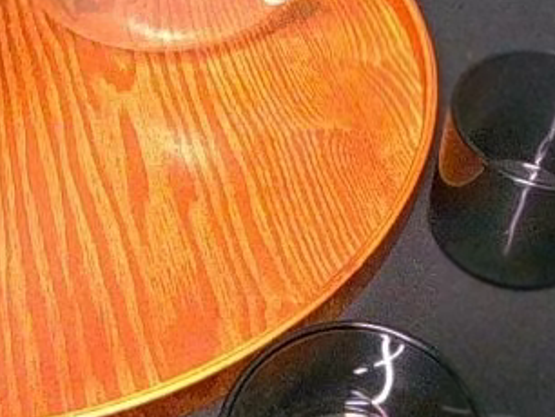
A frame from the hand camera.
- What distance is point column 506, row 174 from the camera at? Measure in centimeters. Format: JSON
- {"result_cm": 21.1}
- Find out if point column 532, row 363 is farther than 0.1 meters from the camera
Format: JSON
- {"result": true}
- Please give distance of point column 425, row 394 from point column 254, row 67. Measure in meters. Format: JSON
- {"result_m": 0.187}
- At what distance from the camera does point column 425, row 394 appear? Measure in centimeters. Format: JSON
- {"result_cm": 18.3}
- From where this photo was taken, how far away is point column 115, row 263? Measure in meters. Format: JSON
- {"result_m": 0.261}
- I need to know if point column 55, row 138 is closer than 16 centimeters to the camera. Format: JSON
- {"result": false}
